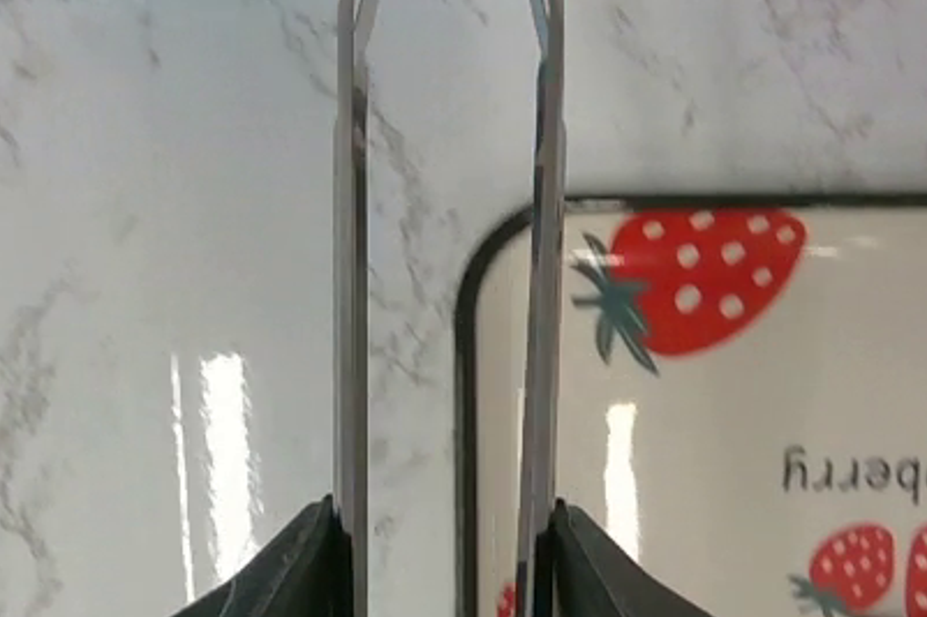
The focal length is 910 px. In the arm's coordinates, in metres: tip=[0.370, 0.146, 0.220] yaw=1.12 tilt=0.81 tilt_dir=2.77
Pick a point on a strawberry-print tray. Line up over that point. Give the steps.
Strawberry-print tray: at (840, 407)
Where the gripper would land: (486, 425)
Error right in the image ~ 0.133 m
Error up in the image ~ 0.007 m
Image right, in the arm's axes = (cos(yaw), sin(yaw)) = (cos(1.12), sin(1.12)) = (0.436, 0.900)
Image up, in the arm's axes = (-sin(yaw), cos(yaw)) = (-0.900, 0.436)
Move = error right * image right + error up * image up = 0.133 * (0.436, 0.900) + 0.007 * (-0.900, 0.436) = (0.052, 0.123) m
Goal = tip + move = (0.370, 0.146) + (0.052, 0.123) = (0.422, 0.269) m
Distance to move = sqrt(0.052**2 + 0.123**2) = 0.134 m
Lined up before moving (within 0.02 m)? 0.134 >= 0.02, so no
